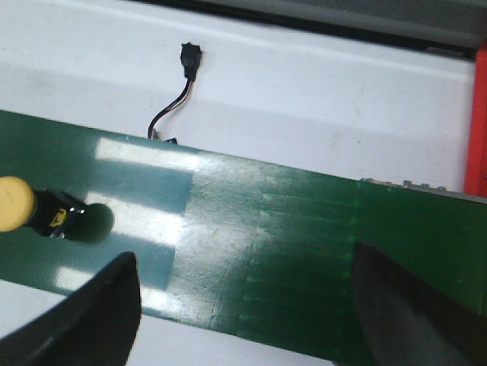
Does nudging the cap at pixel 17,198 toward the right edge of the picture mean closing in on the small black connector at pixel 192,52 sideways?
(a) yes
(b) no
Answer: a
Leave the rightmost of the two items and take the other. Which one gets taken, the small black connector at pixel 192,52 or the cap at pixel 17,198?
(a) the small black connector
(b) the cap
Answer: b
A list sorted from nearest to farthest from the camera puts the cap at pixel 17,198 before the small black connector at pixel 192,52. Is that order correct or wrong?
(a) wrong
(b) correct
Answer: b
